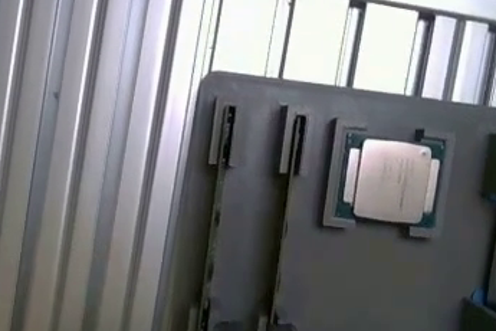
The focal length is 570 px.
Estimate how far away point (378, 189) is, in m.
0.296
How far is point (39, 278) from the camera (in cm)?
31.6
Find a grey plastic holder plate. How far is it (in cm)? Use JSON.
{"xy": [367, 288], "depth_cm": 31.3}
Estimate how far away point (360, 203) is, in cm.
29.7
